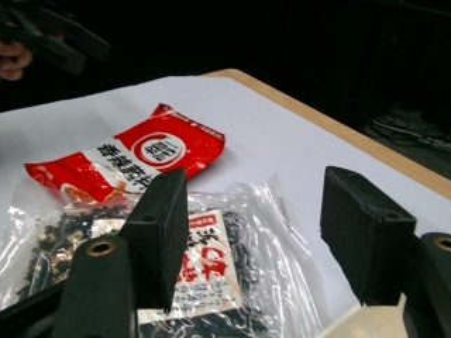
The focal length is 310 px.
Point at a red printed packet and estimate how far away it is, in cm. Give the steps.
Pixel: (106, 172)
Endpoints: (63, 190), (207, 127)
Size in the image = sqrt((207 - 63)^2 + (190 - 127)^2) = 157 px
Physical size ≈ 20.1 cm
Depth = focal length * physical size / size in the image = 310 * 20.1 / 157 = 39.7 cm
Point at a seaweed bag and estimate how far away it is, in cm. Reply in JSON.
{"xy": [243, 292], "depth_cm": 25.1}
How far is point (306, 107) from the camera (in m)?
0.601
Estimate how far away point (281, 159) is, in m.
0.433
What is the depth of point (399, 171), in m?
0.434
